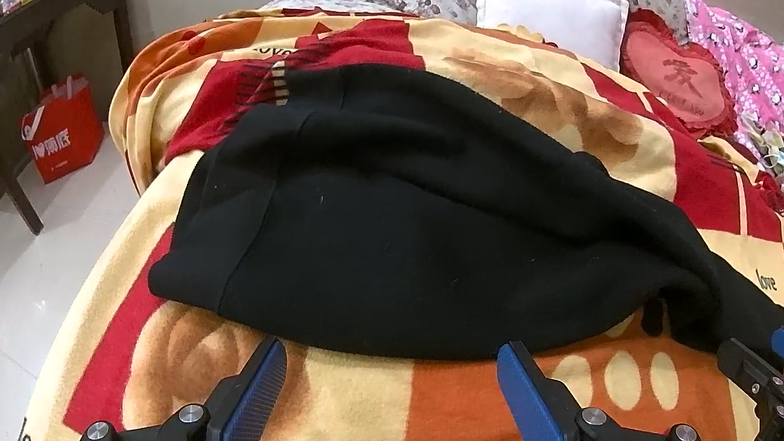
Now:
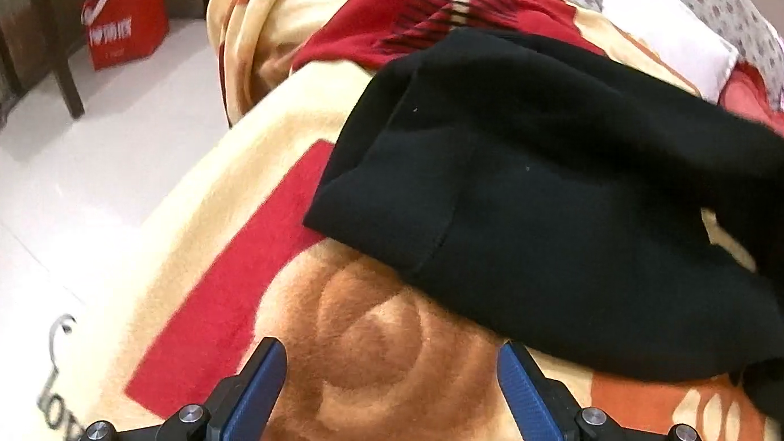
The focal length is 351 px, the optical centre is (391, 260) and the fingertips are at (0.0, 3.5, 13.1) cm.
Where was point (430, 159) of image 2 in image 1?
[229, 224]
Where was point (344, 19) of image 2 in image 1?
[194, 112]
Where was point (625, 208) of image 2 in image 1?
[432, 213]
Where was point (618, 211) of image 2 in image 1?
[425, 216]
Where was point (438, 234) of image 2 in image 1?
[223, 284]
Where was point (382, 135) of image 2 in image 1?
[199, 213]
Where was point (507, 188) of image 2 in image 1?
[303, 224]
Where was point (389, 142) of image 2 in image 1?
[203, 217]
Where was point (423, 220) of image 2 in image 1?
[215, 275]
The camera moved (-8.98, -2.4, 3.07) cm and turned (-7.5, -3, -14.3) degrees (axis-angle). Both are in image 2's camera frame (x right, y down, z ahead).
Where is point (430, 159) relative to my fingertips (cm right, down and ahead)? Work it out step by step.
Match in image 1: (229, 224)
Lens distortion: too large to triangulate
Depth ≈ 15.3 cm
Right of the camera = (x - centre x) · depth / focal length = (430 - 391) · 15.3 / 351 = 1.7 cm
Down from the camera = (y - centre y) · depth / focal length = (159 - 260) · 15.3 / 351 = -4.4 cm
Offset = (right, down, depth) - fingertips = (1.7, -4.4, 15.3) - (0.0, 3.5, 13.1) = (1.7, -7.9, 2.2) cm
Between the fingers? no
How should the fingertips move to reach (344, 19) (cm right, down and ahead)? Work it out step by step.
Match in image 1: (194, 112)
Lens distortion: too large to triangulate
Depth ≈ 22.5 cm
Right of the camera ≈ -3.6 cm
Down from the camera ≈ -18.8 cm
Offset = (right, down, depth) - fingertips = (-3.6, -18.8, 22.5) - (0.0, 3.5, 13.1) = (-3.6, -22.3, 9.4) cm
Between the fingers? no
